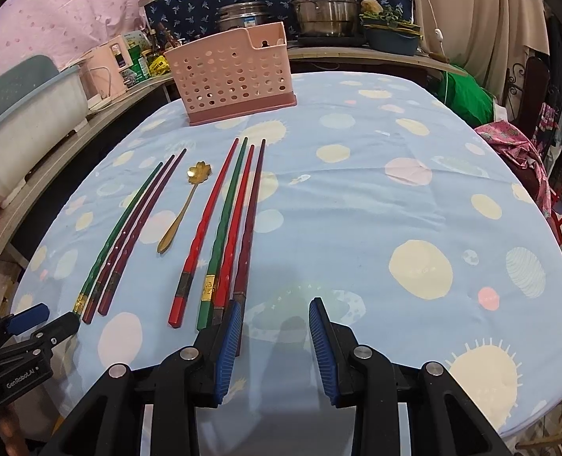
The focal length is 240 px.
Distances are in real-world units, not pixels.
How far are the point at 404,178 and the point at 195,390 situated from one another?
0.221 metres

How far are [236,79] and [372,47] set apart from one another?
77.5 cm

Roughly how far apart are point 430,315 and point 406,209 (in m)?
0.088

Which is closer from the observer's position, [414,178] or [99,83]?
[414,178]

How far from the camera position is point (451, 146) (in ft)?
0.770

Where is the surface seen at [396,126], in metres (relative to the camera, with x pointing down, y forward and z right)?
(-0.134, 0.272, 0.149)

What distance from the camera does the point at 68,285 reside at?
0.178 meters

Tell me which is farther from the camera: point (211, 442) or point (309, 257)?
point (309, 257)

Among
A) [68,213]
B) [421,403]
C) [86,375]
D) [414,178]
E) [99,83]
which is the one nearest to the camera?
[421,403]

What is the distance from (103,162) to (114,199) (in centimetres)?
19.5

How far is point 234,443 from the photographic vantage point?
87 millimetres

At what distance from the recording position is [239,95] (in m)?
0.340

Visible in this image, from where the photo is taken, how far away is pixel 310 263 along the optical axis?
159 mm

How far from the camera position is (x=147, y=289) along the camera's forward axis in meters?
0.163

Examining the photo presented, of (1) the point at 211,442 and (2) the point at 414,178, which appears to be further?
(2) the point at 414,178

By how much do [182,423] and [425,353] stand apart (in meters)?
0.124

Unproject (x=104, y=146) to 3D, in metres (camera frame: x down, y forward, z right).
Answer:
(-0.281, 0.614, -0.570)

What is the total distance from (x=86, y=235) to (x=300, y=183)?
25.6 centimetres

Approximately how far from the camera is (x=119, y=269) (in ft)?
0.583

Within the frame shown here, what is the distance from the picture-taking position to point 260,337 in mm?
129

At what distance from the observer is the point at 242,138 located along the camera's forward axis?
0.297 metres

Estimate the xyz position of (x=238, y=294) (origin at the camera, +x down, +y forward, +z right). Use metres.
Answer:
(0.041, 0.147, -0.026)

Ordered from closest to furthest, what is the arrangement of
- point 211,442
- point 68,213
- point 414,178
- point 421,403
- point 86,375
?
point 421,403 → point 211,442 → point 86,375 → point 414,178 → point 68,213
